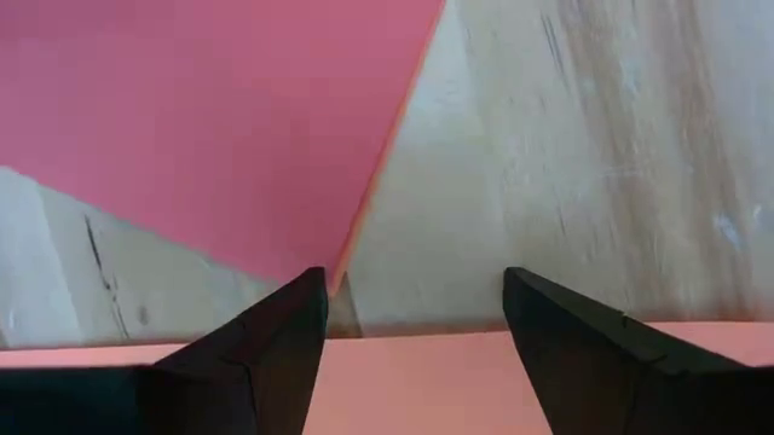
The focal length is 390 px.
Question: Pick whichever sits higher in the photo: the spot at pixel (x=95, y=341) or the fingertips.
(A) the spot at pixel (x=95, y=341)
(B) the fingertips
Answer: B

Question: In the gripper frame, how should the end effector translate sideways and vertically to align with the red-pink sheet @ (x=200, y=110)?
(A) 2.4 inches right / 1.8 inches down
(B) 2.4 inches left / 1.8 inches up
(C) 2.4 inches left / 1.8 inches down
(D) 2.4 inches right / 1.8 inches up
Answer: B

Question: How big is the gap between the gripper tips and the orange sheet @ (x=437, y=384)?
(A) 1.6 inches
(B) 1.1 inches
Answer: B

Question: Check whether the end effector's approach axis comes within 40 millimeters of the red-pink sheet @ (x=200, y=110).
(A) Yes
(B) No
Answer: B

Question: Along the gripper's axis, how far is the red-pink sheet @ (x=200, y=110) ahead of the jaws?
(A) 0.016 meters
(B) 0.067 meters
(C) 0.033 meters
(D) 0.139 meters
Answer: A

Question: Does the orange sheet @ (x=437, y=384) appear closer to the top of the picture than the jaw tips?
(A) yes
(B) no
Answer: B

